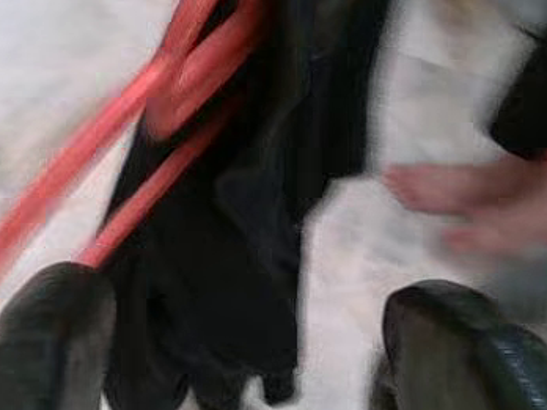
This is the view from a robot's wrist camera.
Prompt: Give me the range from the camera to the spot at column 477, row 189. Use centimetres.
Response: roughly 106.1 cm

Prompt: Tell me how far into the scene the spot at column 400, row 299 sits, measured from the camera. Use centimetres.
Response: roughly 10.9 cm

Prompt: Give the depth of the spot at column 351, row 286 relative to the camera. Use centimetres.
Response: roughly 97.2 cm

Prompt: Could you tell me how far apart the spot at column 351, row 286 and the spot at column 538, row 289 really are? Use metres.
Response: roughly 0.592 m

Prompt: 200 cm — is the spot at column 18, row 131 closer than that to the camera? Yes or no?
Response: yes

